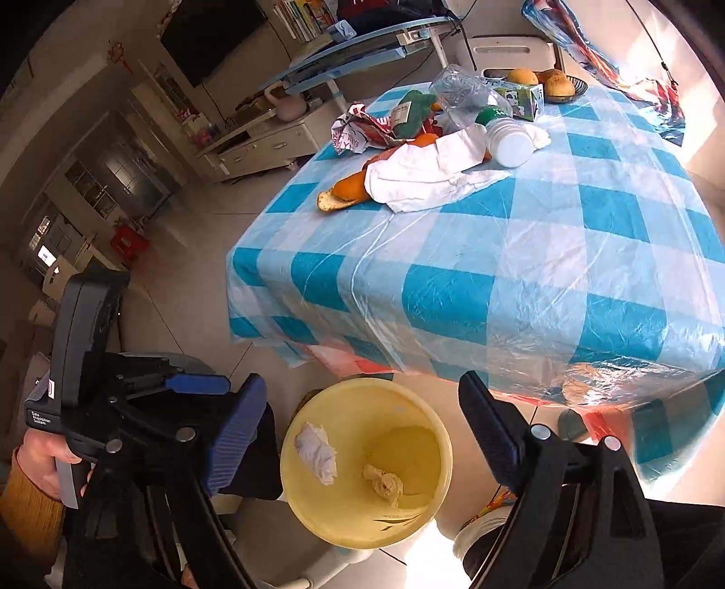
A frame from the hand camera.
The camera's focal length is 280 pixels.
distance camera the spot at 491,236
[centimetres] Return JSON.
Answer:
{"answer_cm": 16.8}
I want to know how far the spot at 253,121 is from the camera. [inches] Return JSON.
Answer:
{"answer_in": 52.6}
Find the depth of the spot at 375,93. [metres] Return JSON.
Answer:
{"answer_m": 1.180}
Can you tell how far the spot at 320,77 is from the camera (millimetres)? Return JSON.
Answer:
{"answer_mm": 801}
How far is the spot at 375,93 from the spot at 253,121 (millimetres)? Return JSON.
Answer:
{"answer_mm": 747}
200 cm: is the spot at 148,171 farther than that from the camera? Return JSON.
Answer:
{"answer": true}
